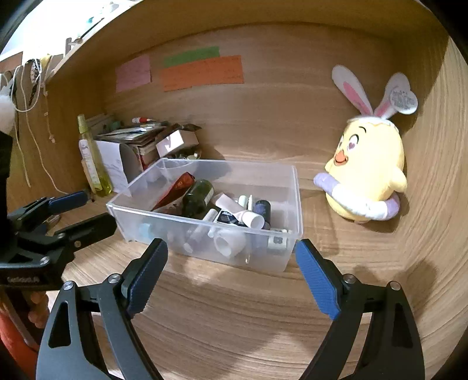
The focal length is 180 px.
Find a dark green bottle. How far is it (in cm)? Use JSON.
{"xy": [195, 201], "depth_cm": 28.6}
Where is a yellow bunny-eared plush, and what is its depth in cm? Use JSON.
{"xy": [368, 161], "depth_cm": 19.3}
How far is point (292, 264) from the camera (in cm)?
21.5
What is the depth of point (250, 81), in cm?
31.2
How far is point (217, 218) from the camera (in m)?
0.257
